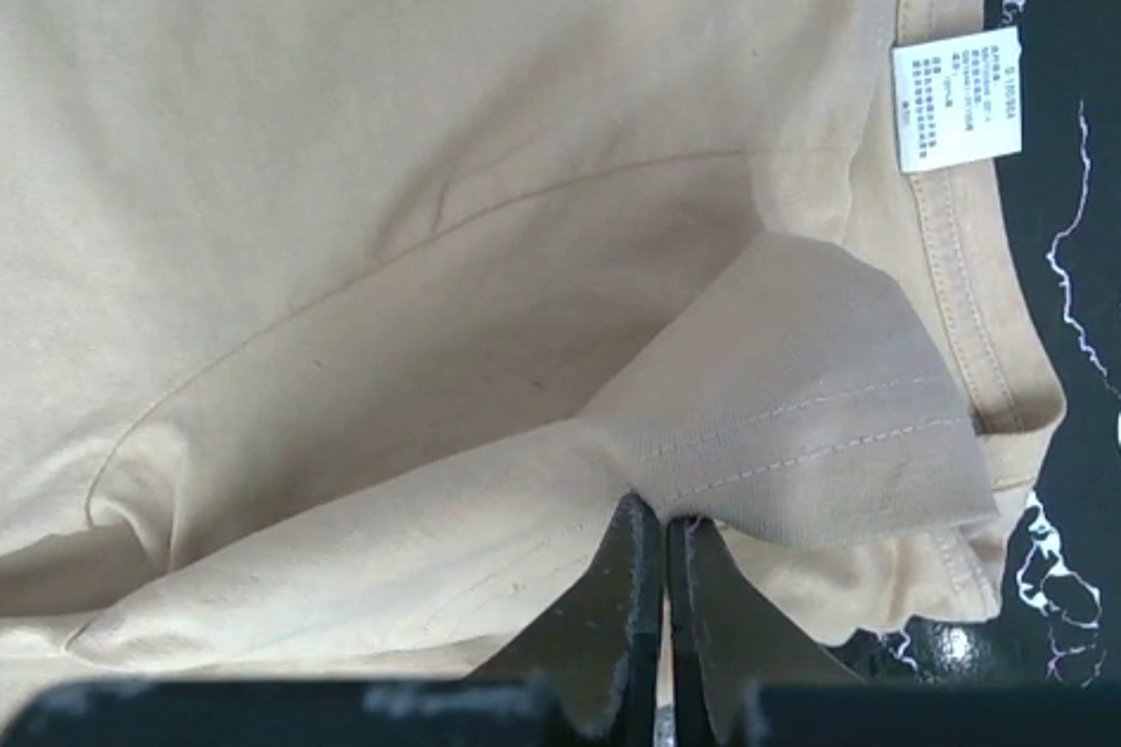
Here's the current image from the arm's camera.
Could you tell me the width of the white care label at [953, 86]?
3.1 cm, roughly.

